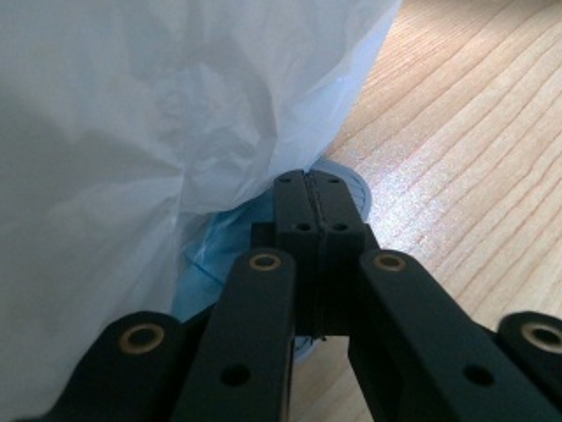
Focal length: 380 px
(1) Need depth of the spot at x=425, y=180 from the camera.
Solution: 13.5 cm
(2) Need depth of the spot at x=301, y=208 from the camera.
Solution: 9.1 cm
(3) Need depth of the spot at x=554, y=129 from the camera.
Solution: 14.7 cm
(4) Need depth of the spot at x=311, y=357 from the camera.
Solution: 10.2 cm
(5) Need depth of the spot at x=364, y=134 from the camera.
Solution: 14.9 cm
